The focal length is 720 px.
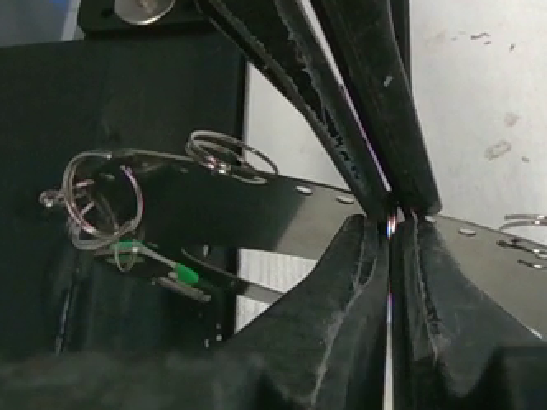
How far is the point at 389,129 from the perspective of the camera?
0.13 m

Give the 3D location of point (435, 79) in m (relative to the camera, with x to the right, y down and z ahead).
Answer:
(0.073, -0.056, 0.314)

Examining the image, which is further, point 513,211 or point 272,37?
point 513,211

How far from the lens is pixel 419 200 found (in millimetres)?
140

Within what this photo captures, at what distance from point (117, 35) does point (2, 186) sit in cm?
8.8

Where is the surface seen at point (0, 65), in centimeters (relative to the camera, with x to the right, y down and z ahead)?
(-12.8, -6.8, 36.5)

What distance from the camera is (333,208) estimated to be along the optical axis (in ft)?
0.54

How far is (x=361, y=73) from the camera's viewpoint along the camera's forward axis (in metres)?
0.13

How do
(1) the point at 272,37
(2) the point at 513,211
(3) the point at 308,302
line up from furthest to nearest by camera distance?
(2) the point at 513,211 → (1) the point at 272,37 → (3) the point at 308,302

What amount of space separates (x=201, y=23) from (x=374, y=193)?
0.756 ft

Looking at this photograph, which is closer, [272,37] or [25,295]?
[272,37]

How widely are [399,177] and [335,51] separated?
2.8cm

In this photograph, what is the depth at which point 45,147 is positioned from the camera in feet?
1.10

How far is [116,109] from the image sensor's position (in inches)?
13.31

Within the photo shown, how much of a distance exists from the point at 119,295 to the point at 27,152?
0.09 m

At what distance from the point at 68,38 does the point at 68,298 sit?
0.14m

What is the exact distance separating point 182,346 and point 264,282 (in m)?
0.04

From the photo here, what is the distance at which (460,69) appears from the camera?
12.33 inches

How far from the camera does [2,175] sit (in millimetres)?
333

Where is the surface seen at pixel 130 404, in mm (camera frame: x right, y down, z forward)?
(-6, 9, 35)

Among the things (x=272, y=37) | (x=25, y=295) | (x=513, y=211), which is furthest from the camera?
(x=25, y=295)

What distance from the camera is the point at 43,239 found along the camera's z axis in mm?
315
